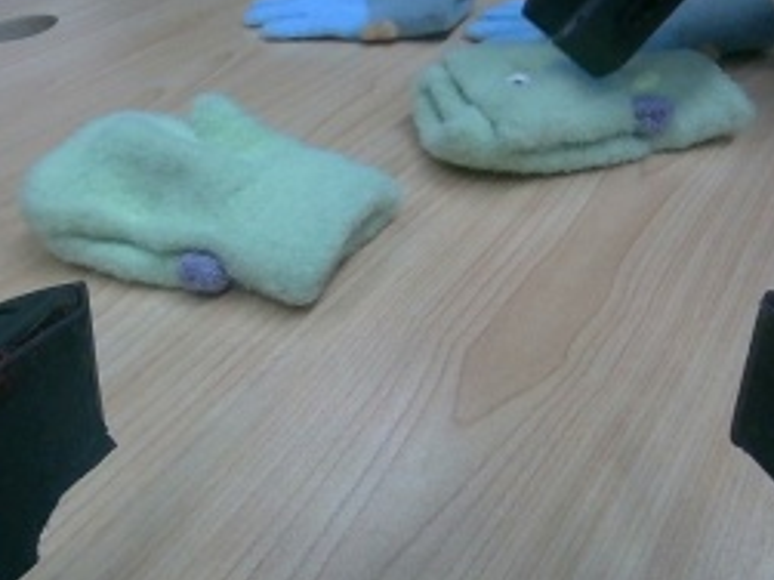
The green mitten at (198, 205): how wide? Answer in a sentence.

I'd estimate 11.2 centimetres.

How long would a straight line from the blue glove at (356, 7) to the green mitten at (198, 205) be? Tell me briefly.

Straight line: 20.8 centimetres.

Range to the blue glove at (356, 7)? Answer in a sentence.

The blue glove at (356, 7) sits about 35.9 centimetres away.

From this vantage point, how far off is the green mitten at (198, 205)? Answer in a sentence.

The depth is 20.1 centimetres.

